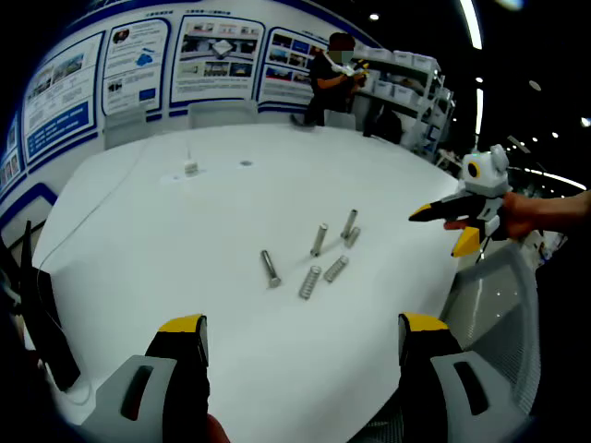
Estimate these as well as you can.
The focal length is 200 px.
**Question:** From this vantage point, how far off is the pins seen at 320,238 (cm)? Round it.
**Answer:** Approximately 29cm

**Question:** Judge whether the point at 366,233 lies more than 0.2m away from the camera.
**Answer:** Yep

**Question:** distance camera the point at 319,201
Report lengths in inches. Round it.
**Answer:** Approximately 17in

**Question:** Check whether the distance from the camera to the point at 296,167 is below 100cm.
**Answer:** Yep

